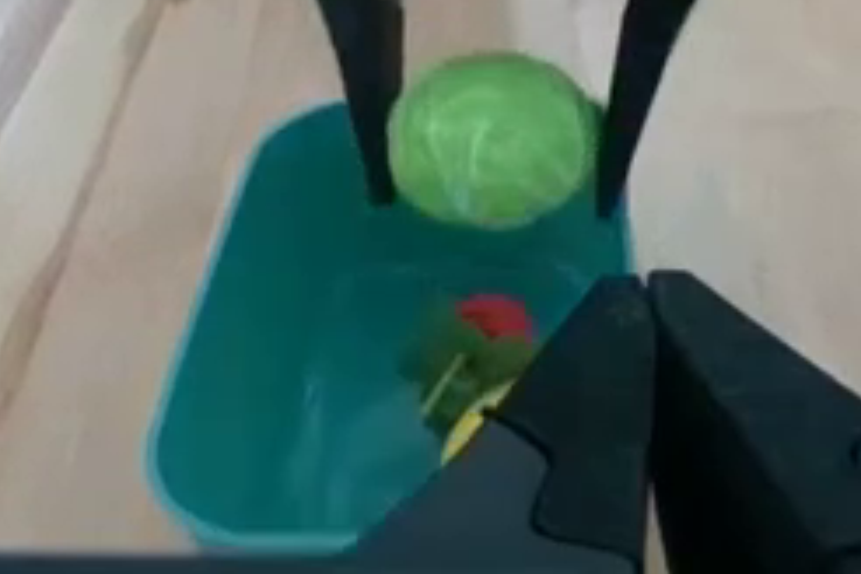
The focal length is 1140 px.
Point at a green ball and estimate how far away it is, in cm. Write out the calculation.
Pixel: (491, 131)
Edge pixels: (390, 141), (593, 141)
Size in the image = 593 - 390 = 203 px
Real size ~ 4.7 cm
Depth = focal length * real size / size in the image = 1140 * 4.7 / 203 = 26.4 cm
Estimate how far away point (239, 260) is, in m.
0.29
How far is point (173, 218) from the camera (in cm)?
39.6
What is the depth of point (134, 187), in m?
0.41
